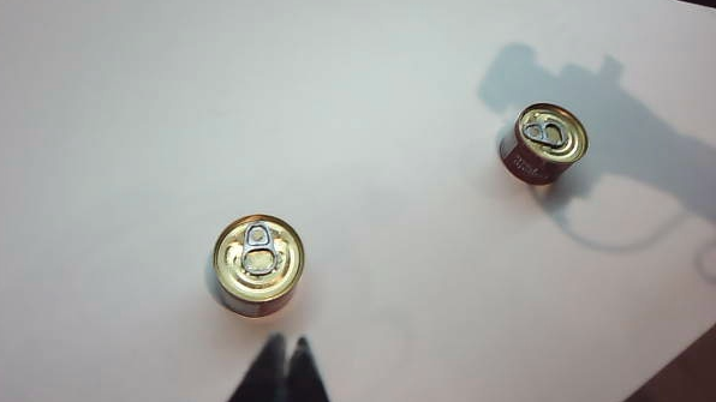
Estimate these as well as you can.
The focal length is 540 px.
Which way should the end effector shift to line up with the can at (x=257, y=257), left or right? Left, judging by the image.
What is the forward (approach-axis) distance from the jaw tips to the can at (x=257, y=257)? About 16.0 centimeters.
